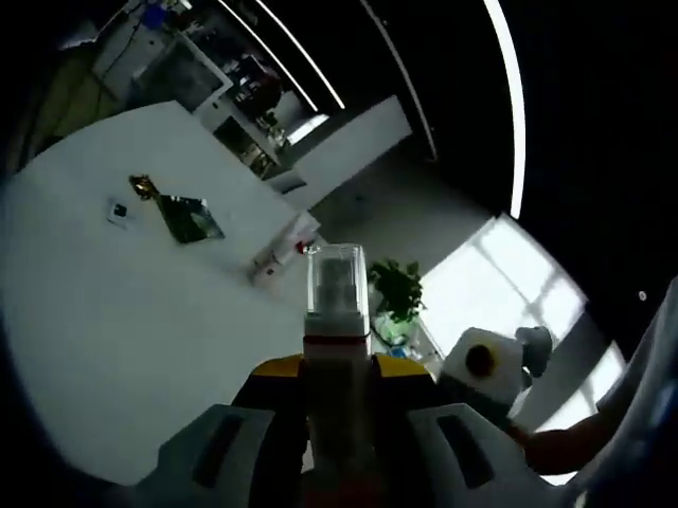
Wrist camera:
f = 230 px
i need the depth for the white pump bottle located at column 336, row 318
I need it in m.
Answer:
about 0.10 metres
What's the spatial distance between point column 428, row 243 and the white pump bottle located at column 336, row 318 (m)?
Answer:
about 2.86 metres
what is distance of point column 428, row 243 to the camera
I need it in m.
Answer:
about 2.74 metres
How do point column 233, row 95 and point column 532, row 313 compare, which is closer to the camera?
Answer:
point column 532, row 313
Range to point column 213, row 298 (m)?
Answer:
about 0.31 metres
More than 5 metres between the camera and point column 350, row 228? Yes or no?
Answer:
no
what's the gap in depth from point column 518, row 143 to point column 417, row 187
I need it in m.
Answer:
about 1.93 metres
